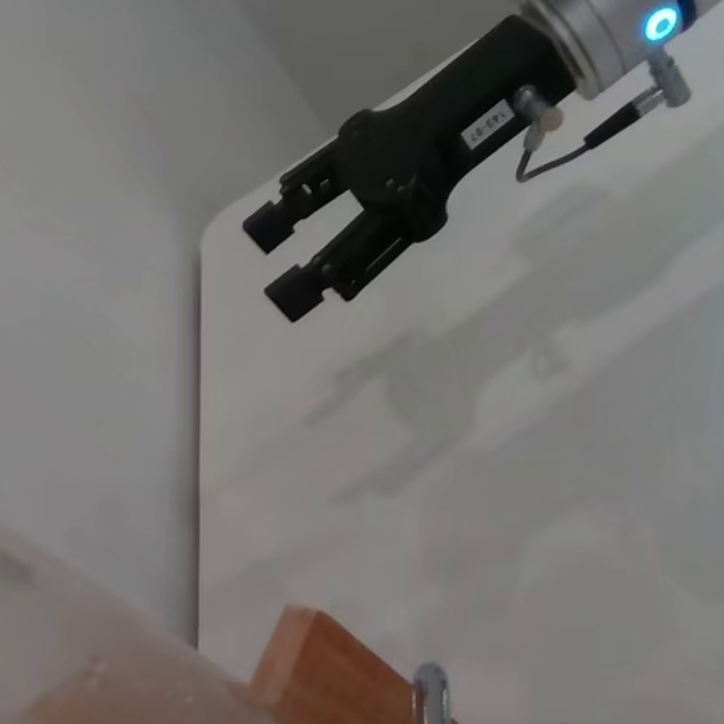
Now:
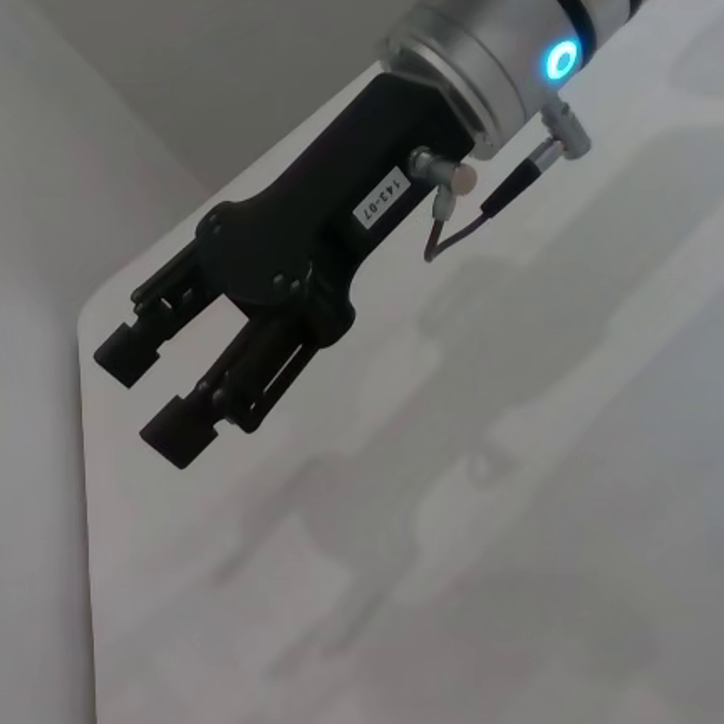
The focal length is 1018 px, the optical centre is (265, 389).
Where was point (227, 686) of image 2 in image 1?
[288, 548]
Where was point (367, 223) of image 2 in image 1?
[472, 145]
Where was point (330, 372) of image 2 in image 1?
[415, 293]
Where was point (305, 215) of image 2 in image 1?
[421, 131]
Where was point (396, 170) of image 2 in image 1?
[503, 102]
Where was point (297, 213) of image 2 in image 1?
[414, 129]
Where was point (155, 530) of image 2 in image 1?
[238, 415]
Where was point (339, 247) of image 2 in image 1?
[446, 161]
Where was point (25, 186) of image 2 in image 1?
[153, 95]
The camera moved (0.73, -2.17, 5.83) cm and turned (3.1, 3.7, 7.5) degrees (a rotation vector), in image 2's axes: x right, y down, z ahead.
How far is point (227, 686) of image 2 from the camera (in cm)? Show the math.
In image 1: (288, 548)
Lens distortion: small
Without the rotation = (288, 548) rotated by (-3.1, -3.7, -7.5) degrees = (247, 605)
Parallax in y = 605 - 686 = -81 px
Pixels from centre = 605 - 389 = 216 px
Depth = (focal length · move down - pixels from centre · move ahead) / parallax = (1018 · (-2.17) - 216 · 5.83) / (-81) = (-2209.06 - 1259.28) / (-81) = -3468.34 / (-81) = 42.8 cm
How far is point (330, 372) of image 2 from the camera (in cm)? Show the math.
In image 1: (415, 293)
Lens distortion: small
Without the rotation = (415, 293) rotated by (-3.1, -3.7, -7.5) degrees = (338, 334)
Parallax in y = 334 - 372 = -38 px
Pixels from centre = 334 - 389 = -55 px
Depth = (focal length · move down - pixels from centre · move ahead) / parallax = (1018 · (-2.17) - (-55) · 5.83) / (-38) = (-2209.06 - (-320.65)) / (-38) = -1888.41 / (-38) = 49.7 cm
